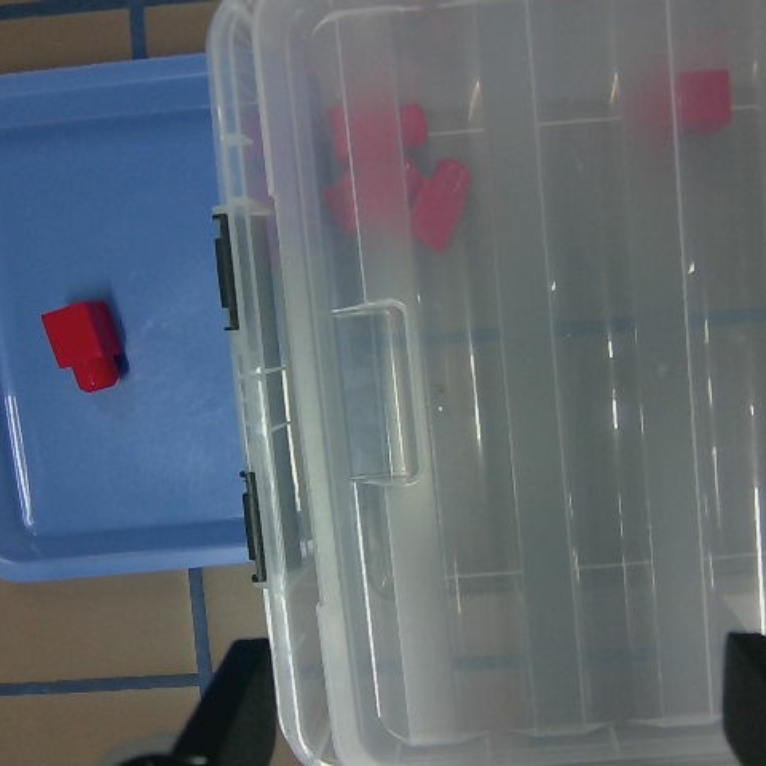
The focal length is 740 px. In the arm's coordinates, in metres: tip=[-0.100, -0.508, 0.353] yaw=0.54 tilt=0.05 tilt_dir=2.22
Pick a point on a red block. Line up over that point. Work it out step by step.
Red block: at (78, 327)
Where the gripper would land: (462, 437)
Gap right in the picture ≈ -0.246 m
Gap up in the picture ≈ 0.082 m
Picture right, in the arm's axes = (cos(yaw), sin(yaw)) = (cos(0.54), sin(0.54)) = (0.858, 0.514)
Picture up, in the arm's axes = (-sin(yaw), cos(yaw)) = (-0.514, 0.858)
Move = gap right · picture right + gap up · picture up = -0.246 · (0.858, 0.514) + 0.082 · (-0.514, 0.858) = (-0.253, -0.056) m
New position = tip + move = (-0.100, -0.508) + (-0.253, -0.056) = (-0.353, -0.564) m
Distance to move = √((-0.253)² + (-0.056)²) = 0.259 m
Lined up before moving (within 0.02 m)? 0.259 ≥ 0.02, so no
